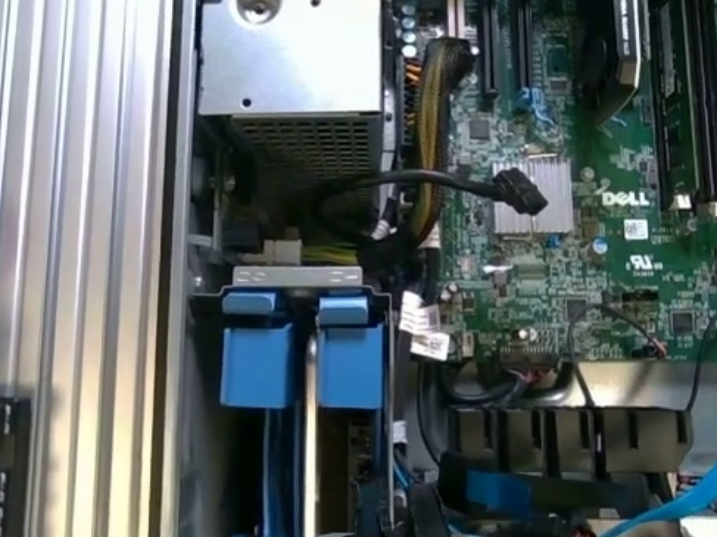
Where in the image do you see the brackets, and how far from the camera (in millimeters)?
(253, 346), 195 millimeters

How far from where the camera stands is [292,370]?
20.0 cm

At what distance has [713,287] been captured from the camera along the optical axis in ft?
1.084

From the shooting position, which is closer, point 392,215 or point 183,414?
point 183,414

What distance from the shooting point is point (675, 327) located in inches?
12.87

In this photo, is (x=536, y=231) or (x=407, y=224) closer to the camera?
(x=407, y=224)

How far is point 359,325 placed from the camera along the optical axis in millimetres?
197

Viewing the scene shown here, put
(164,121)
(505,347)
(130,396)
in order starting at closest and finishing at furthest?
(505,347), (130,396), (164,121)

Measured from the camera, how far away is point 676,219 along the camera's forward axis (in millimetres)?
336

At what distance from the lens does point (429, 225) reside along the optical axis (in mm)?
268

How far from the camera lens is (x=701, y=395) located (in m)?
0.331

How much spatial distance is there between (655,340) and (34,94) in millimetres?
417

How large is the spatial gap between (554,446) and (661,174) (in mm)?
184

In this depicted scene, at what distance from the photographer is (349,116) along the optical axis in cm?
19.8

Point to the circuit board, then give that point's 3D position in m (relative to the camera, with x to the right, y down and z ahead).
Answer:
(583, 141), at (0.133, -0.075, 0.345)

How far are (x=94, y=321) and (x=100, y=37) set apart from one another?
194 mm

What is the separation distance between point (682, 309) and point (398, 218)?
0.169 metres

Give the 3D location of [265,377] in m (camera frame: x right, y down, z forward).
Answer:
(-0.031, 0.037, 0.194)

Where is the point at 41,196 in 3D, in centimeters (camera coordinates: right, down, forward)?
(-20.8, -4.7, 37.6)
